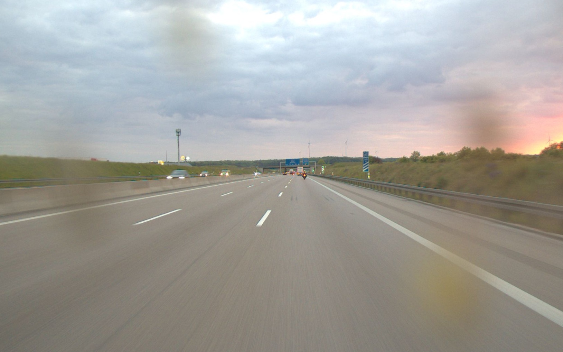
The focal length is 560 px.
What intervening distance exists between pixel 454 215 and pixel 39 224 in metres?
13.1

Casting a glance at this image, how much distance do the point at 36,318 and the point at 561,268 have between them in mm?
7410

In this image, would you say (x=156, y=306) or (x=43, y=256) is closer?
(x=156, y=306)

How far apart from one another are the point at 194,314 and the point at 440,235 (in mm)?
8454

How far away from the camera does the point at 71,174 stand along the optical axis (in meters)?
79.7

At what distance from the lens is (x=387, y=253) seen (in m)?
10.1

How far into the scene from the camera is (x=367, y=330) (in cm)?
528

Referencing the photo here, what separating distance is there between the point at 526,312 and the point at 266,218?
12.0m

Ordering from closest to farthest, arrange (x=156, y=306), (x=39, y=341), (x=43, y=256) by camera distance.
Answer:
(x=39, y=341) → (x=156, y=306) → (x=43, y=256)

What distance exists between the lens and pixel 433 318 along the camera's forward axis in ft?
18.8

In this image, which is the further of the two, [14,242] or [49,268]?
[14,242]

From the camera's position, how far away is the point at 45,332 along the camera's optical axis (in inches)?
210

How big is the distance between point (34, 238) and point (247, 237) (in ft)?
15.3

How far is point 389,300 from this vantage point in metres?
6.54

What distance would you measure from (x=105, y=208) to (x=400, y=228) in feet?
40.6

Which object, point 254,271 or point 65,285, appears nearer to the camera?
point 65,285

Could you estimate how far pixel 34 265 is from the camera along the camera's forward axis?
8999 mm

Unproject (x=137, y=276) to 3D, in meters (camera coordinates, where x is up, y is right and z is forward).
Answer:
(-1.36, -2.04, 8.06)

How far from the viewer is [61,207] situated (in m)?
22.2

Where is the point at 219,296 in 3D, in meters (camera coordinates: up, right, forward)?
(-1.37, -0.74, 6.71)

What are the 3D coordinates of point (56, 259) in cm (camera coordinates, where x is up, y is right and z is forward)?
(-134, -378, 958)

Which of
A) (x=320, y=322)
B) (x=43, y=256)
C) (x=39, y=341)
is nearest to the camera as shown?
(x=39, y=341)

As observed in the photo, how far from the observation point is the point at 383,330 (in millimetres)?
5277
